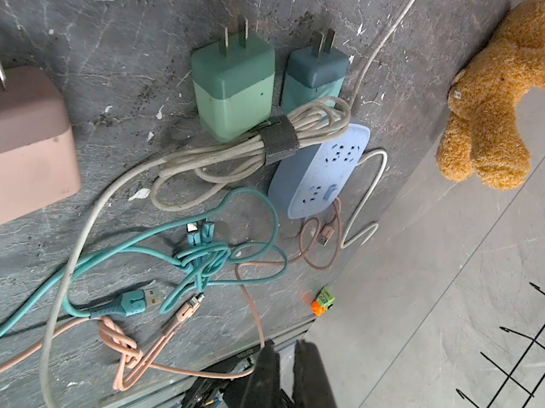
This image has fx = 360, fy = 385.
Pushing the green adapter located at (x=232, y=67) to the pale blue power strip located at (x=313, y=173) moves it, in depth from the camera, farther
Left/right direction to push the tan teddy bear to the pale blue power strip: left.
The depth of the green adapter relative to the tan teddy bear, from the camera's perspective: closer.
